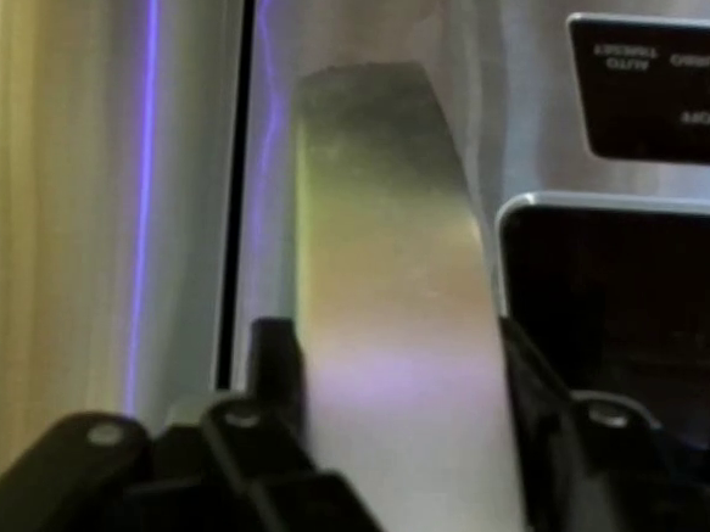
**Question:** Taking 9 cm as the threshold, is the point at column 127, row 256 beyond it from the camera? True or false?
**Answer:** true

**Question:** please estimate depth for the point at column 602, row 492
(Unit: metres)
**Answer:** About 0.116 m from the camera.

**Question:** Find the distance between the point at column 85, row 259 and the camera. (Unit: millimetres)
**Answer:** Roughly 208 mm.

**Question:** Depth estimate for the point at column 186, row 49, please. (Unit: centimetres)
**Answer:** The camera is 24.6 cm from the point at column 186, row 49.

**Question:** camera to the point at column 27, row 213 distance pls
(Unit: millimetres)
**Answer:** Around 212 mm.

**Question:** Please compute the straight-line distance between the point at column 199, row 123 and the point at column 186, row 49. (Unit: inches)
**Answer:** Roughly 1.0 in.

